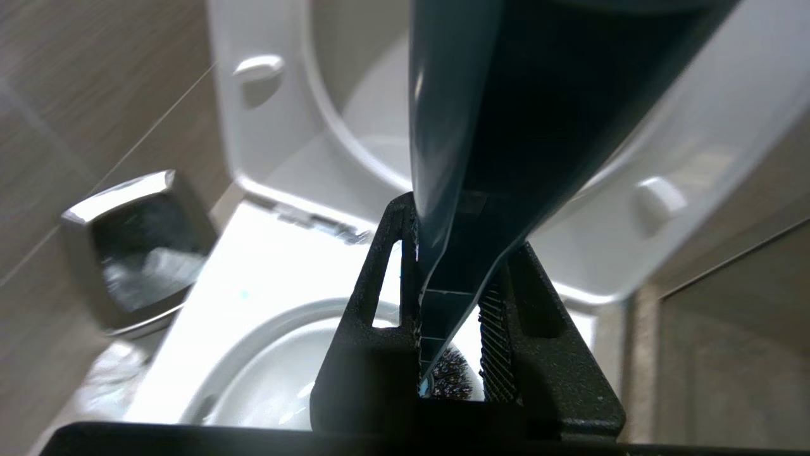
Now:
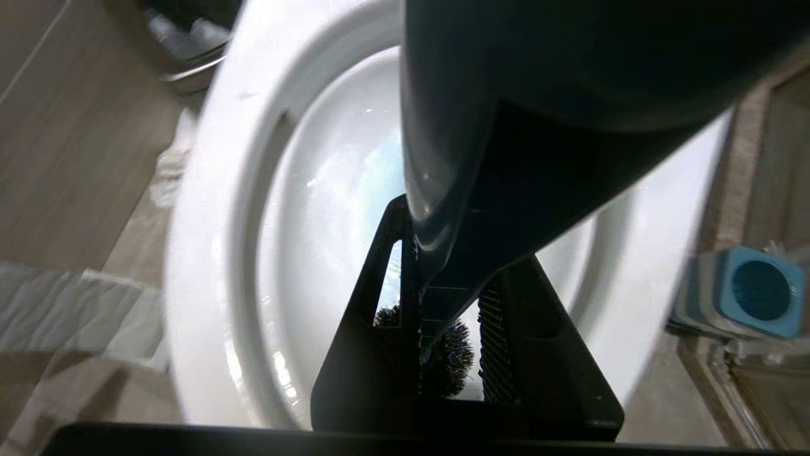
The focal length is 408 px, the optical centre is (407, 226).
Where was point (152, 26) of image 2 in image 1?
[107, 272]
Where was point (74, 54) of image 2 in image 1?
[28, 288]
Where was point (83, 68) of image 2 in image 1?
[35, 298]
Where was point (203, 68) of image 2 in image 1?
[145, 321]
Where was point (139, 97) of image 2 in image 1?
[87, 309]
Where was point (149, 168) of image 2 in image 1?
[81, 373]
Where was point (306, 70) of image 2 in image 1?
[226, 365]
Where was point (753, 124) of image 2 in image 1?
[649, 331]
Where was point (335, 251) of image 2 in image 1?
out of view
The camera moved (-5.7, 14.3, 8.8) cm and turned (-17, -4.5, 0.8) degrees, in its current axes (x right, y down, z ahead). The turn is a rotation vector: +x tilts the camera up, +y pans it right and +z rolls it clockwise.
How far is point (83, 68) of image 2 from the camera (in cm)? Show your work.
Same point in image 1: (35, 298)
Lens distortion: too large to triangulate
Estimated depth ≈ 53.6 cm
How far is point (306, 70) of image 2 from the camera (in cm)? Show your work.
Same point in image 1: (226, 365)
Lens distortion: small
Without the rotation = (226, 365) rotated by (17, 4.5, -0.8) degrees = (273, 239)
Disparity in y = 239 − 70 = 169 px
Pixels from centre = 239 − 226 = 13 px
Depth = (focal length × move down − pixels from centre × move ahead) ÷ disparity = (408 × 14.3 − 13 × 8.8) ÷ 169 = (5834.4 − 114.4) ÷ 169 = 5720 ÷ 169 = 33.8 cm
